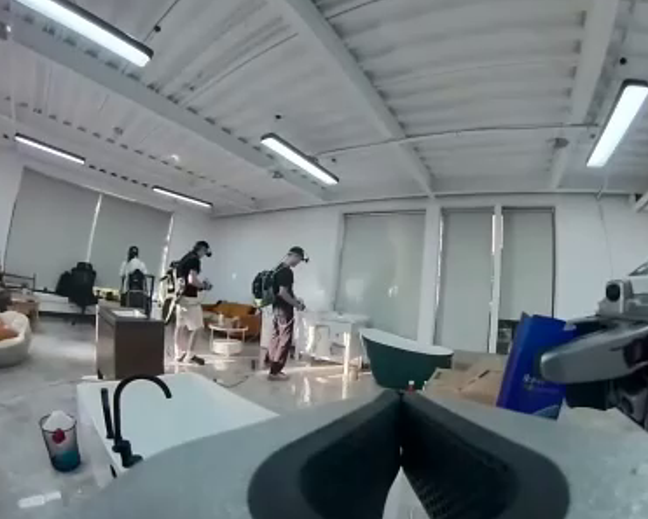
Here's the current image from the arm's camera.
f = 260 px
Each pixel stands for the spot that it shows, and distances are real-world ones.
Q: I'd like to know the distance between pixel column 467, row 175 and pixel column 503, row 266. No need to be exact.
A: Approximately 1.4 m
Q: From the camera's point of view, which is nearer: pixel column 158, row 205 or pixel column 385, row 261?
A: Pixel column 385, row 261
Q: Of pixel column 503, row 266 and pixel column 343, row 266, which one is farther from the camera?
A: Pixel column 343, row 266
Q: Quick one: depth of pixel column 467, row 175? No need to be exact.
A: Approximately 3.2 m
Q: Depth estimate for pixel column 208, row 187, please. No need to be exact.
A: Approximately 5.2 m
